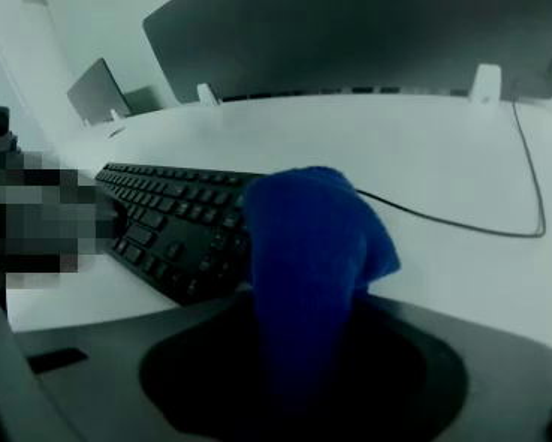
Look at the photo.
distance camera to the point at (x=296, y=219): 3.2 inches.
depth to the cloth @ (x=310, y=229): 3.2 inches.
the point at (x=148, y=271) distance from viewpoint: 7.4 inches.
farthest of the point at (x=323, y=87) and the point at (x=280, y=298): The point at (x=323, y=87).
